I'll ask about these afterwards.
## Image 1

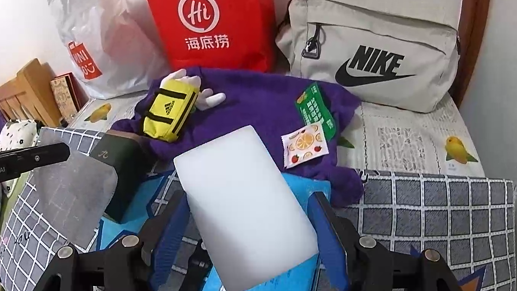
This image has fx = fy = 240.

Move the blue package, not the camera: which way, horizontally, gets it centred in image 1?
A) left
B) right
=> B
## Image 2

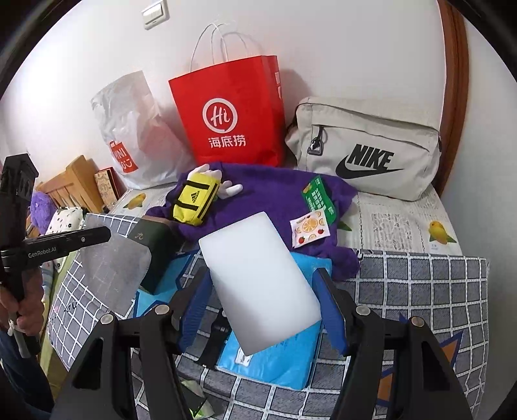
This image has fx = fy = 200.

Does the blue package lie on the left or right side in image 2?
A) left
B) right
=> A
